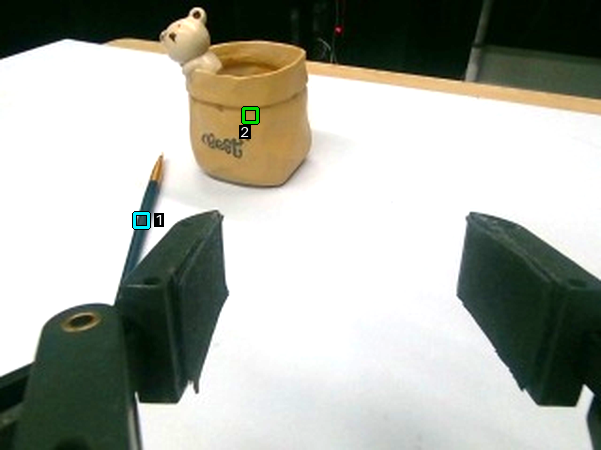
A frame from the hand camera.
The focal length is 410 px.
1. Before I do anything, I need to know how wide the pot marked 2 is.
Approximately 7.6 centimeters.
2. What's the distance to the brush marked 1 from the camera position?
Approximately 25.2 centimeters.
